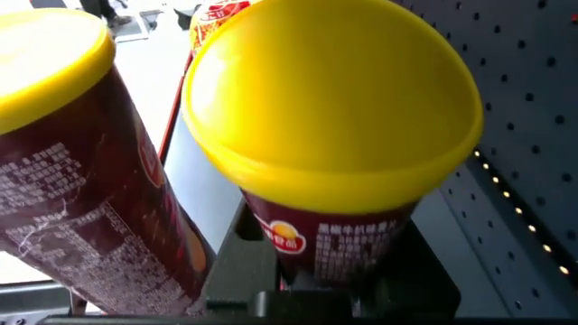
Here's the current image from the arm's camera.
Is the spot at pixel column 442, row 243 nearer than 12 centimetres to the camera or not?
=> no
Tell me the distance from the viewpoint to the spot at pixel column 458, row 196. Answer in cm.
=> about 26.1 centimetres
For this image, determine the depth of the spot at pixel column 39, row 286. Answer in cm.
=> about 41.1 centimetres
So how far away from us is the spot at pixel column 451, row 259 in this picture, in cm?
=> about 24.7 centimetres
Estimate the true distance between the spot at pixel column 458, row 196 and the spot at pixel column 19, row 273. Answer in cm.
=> about 56.4 centimetres
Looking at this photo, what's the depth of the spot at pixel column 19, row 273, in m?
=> about 0.416 metres
